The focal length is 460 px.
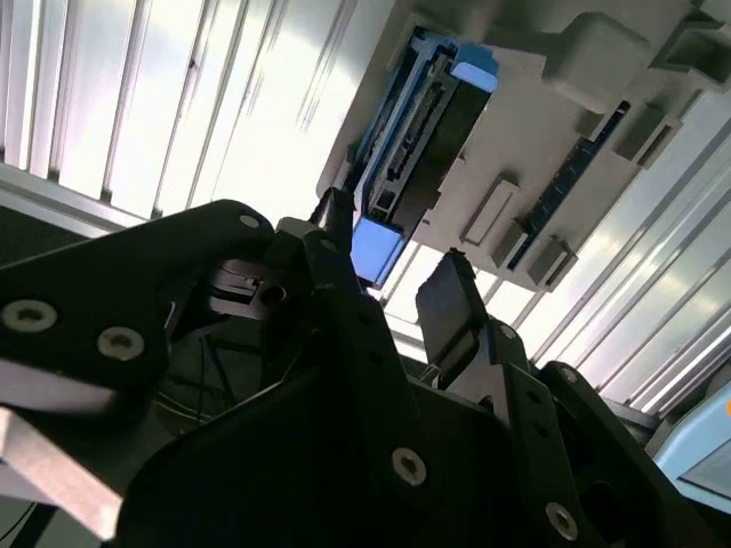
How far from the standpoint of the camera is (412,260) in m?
0.38

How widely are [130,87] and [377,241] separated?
0.782 ft

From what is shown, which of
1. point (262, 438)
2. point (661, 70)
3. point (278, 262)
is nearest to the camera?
point (262, 438)

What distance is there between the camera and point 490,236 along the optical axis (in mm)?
349

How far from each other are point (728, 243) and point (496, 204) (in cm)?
20.7

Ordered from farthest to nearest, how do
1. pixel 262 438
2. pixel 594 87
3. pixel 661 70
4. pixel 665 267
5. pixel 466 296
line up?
pixel 665 267 > pixel 661 70 > pixel 594 87 > pixel 466 296 > pixel 262 438

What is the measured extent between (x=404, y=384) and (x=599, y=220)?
13.21 inches

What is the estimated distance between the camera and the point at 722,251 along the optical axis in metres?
0.37

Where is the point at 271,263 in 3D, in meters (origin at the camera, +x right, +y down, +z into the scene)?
(-0.021, -0.002, 0.103)

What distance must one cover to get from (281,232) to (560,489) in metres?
0.08

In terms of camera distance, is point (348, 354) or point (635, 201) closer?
point (348, 354)

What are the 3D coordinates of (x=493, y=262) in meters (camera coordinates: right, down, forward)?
(0.103, -0.008, 0.356)

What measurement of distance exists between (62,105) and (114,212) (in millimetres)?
83

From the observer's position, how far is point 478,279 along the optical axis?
15.27 inches

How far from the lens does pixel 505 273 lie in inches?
14.73

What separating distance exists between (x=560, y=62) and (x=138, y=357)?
18.0 centimetres

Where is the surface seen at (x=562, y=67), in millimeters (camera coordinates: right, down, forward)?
(76, -78, 172)

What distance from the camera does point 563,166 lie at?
32.7 centimetres

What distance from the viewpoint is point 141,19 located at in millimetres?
293

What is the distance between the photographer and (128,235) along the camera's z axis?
0.276 ft

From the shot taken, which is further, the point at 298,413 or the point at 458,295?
the point at 458,295

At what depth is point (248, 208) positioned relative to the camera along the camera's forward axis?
0.11 m

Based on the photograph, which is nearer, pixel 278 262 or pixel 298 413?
pixel 298 413
